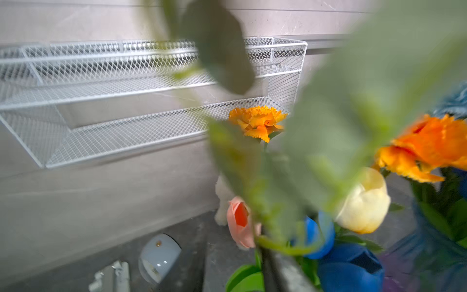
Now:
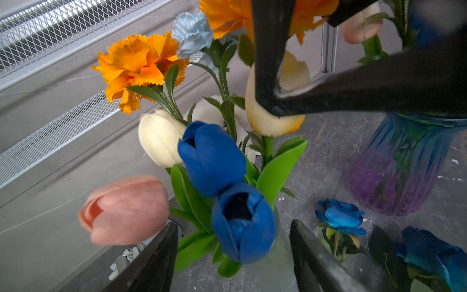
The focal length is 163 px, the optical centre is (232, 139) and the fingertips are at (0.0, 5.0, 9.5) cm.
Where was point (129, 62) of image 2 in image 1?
[253, 121]
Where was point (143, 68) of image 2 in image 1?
[258, 126]
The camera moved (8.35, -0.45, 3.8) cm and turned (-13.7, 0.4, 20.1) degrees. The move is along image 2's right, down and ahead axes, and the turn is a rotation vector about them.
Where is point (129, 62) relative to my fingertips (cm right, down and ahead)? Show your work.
Same point in image 1: (253, 121)
Lens distortion: small
Without the rotation = (253, 121) rotated by (13.7, -0.4, -20.1) degrees = (238, 74)
Disparity in x = 238 − 129 = 109 px
Pixels from centre = 238 − 232 = 6 px
Depth = (focal length × move right − pixels from centre × move ahead) / disparity = (163 × 8.35 − 6 × 3.8) / 109 = (1361.05 − 22.8) / 109 = 1338.25 / 109 = 12.3 cm
Right of the camera ≈ -7.8 cm
Down from the camera ≈ -5.4 cm
From the fingertips = (right, down, depth) − fingertips = (-7.8, -5.4, 12.3) − (0.0, 5.0, 9.5) = (-7.8, -10.4, 2.8) cm
Between the fingers? no
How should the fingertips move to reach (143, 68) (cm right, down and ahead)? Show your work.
Same point in image 1: (258, 126)
Lens distortion: small
Without the rotation = (258, 126) rotated by (13.7, -0.4, -20.1) degrees = (245, 77)
Disparity in x = 245 − 143 = 102 px
Pixels from centre = 245 − 232 = 13 px
Depth = (focal length × move right − pixels from centre × move ahead) / disparity = (163 × 8.35 − 13 × 3.8) / 102 = (1361.05 − 49.4) / 102 = 1311.65 / 102 = 12.9 cm
Right of the camera ≈ -7.1 cm
Down from the camera ≈ -5.2 cm
From the fingertips = (right, down, depth) − fingertips = (-7.1, -5.2, 12.9) − (0.0, 5.0, 9.5) = (-7.1, -10.2, 3.4) cm
Between the fingers? no
